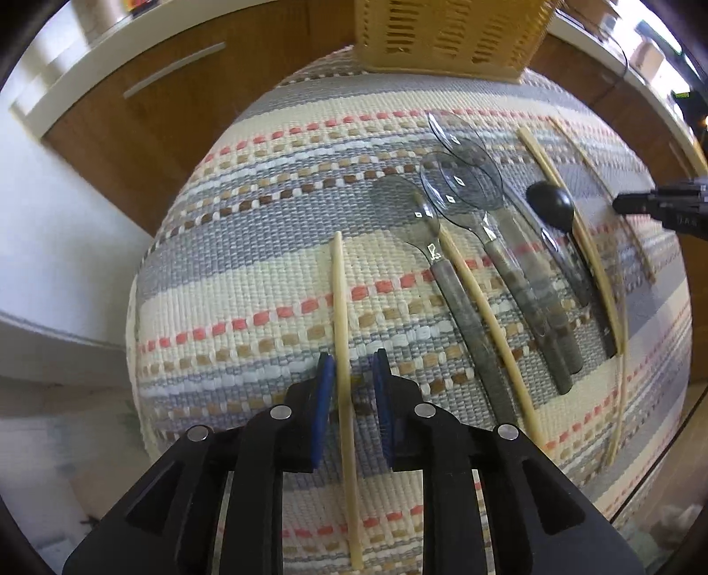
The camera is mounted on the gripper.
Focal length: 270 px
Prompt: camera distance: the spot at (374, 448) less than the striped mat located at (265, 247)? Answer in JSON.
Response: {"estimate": true}

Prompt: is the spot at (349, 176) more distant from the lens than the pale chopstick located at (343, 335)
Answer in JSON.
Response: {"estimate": true}

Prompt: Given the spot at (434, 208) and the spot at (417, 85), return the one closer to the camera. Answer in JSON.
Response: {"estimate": "spot at (434, 208)"}

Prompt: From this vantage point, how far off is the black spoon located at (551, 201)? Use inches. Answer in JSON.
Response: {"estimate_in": 5.7}

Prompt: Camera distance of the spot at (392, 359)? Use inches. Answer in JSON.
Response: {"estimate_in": 5.1}

